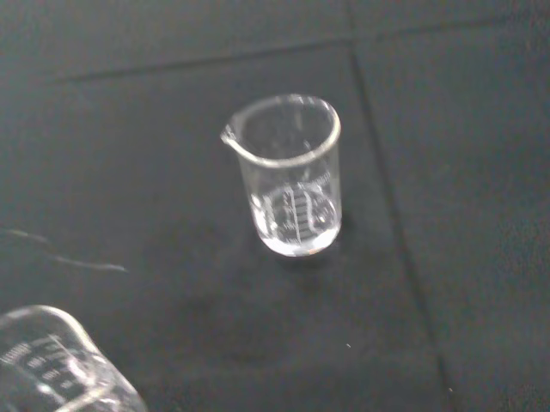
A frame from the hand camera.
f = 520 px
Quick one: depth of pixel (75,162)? In camera coordinates, pixel (75,162) has a depth of 47.8 cm.
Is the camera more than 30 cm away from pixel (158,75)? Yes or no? yes
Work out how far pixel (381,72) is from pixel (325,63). As the crow flies, pixel (381,72) to pixel (325,63) is 5.8 cm.
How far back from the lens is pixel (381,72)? The camera is separated from pixel (381,72) by 50.8 cm.
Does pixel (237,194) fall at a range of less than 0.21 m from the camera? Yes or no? no
